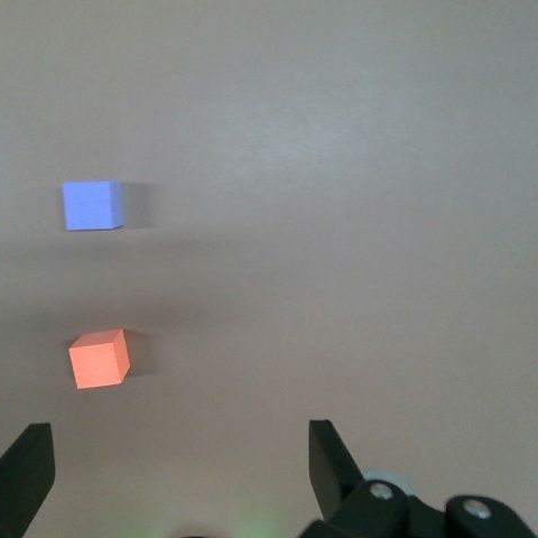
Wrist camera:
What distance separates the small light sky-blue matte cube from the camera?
544 millimetres
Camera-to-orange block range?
587 millimetres
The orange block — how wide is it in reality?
75 millimetres
